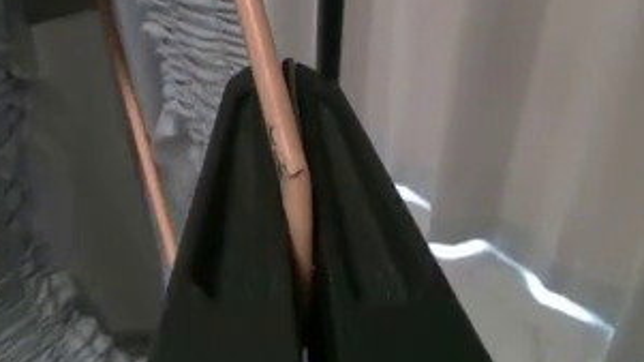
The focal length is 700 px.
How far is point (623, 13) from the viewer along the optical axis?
110.7 centimetres

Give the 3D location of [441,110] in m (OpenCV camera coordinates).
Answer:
(0.241, -0.150, 1.479)

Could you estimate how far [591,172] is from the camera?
1280 millimetres

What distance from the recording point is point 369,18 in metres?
1.559

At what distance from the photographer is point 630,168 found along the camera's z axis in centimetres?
121.9

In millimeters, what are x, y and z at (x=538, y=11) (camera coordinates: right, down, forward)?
(369, -296, 1238)

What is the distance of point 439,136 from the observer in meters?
1.520

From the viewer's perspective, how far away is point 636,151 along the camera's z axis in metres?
1.194

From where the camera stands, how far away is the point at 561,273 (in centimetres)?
143.6

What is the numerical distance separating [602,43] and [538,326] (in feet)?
1.855

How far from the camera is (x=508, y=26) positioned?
1.260 metres

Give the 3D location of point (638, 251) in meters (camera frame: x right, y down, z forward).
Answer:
(0.525, 0.113, 1.272)

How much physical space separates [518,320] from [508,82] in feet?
1.524

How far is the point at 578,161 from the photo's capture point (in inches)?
50.92

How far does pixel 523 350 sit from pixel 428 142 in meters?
0.454
